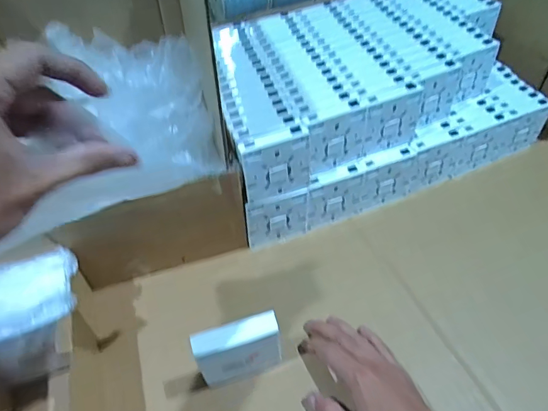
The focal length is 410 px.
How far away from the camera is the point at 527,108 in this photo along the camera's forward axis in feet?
2.066

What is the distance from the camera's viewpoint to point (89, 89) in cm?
24.5

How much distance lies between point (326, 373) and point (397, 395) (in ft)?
0.293

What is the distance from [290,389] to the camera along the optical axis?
43.8cm

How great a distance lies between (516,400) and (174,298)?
1.323ft

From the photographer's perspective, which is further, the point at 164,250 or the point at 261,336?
the point at 164,250

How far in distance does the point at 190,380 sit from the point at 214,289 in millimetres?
119

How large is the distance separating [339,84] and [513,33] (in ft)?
1.524

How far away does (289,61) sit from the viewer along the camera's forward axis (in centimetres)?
59.0

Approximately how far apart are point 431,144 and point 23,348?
56.6 centimetres

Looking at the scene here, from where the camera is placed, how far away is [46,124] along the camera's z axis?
24.1 cm

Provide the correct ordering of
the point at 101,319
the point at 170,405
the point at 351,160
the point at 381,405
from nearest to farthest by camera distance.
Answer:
the point at 381,405 → the point at 170,405 → the point at 101,319 → the point at 351,160

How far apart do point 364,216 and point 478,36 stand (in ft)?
1.058

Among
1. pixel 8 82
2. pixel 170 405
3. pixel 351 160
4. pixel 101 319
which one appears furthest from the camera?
pixel 351 160

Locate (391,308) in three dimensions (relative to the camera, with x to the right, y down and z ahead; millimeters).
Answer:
(146, 129, 511)

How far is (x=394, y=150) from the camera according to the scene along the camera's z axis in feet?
1.907

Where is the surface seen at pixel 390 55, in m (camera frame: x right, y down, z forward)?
(0.171, -0.221, 0.594)

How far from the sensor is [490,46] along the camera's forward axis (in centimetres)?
59.9

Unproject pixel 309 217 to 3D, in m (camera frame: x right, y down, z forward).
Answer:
(0.051, 0.017, 0.580)

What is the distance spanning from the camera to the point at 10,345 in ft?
1.313

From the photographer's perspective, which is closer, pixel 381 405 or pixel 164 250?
pixel 381 405

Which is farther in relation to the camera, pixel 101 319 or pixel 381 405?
pixel 101 319

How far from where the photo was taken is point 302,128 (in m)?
0.478
